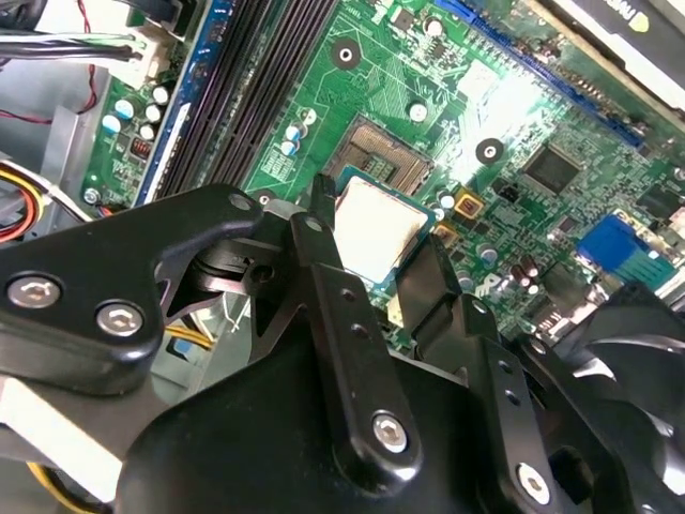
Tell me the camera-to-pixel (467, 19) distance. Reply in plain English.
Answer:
15.0cm.
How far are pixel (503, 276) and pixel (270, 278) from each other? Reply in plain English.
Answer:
Looks like 15.1cm.
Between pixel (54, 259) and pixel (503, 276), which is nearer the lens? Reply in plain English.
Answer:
The closer one is pixel (54, 259).
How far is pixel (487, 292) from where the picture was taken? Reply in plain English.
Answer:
That's 22.5cm.
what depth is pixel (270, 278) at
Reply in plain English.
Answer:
Roughly 10.9cm from the viewpoint.
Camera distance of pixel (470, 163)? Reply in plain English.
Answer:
Roughly 19.1cm from the viewpoint.
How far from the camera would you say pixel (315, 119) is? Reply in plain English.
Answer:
Close to 18.4cm.
